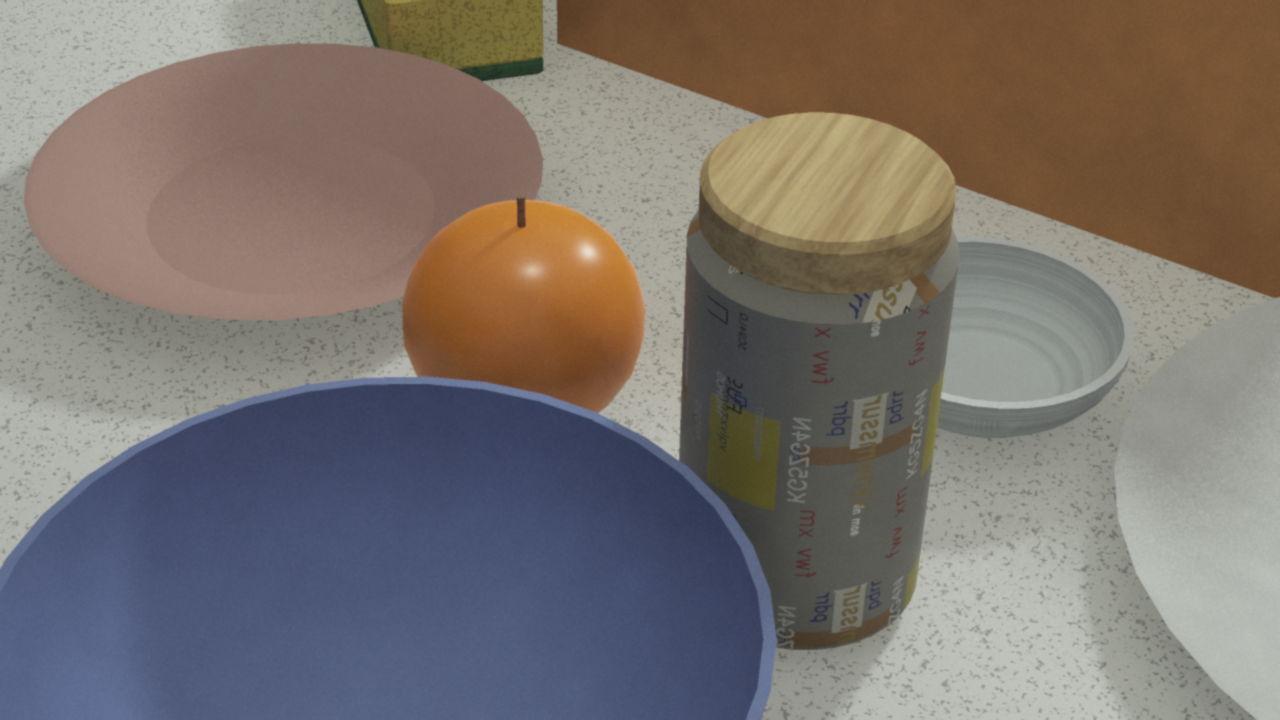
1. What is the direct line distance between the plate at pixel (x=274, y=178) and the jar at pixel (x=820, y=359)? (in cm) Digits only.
30.3
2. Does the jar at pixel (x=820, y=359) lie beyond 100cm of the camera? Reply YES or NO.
NO
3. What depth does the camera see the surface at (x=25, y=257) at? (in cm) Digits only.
70.4
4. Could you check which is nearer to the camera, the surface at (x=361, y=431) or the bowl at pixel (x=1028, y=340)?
surface at (x=361, y=431)
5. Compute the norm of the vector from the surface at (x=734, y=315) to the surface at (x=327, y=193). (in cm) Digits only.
27.0
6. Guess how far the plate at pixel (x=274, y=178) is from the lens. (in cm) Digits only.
73.7
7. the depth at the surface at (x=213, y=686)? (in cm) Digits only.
53.3
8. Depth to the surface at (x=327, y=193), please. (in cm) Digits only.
73.0
